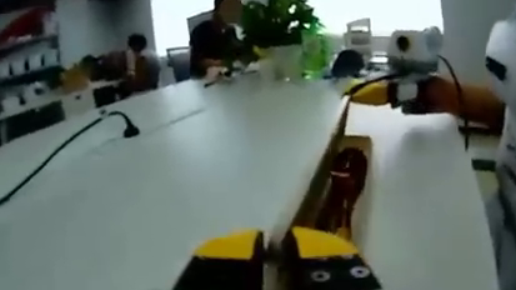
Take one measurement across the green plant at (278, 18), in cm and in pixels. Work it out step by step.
Real span ≈ 28.5 cm
Edge pixels: (243, 23), (314, 14)
Apparent span = √((314 - 243)² + (23 - 14)²) = 72 px
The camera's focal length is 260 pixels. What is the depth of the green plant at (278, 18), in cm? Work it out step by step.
Depth = focal length · real span / apparent span = 260 · 28.5 / 72 = 102.9 cm
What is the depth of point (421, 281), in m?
0.13
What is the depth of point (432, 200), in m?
0.21
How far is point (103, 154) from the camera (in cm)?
40.6
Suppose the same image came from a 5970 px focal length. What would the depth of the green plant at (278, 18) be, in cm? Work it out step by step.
Depth = focal length · real span / apparent span = 5970 · 28.5 / 72 = 2363.1 cm
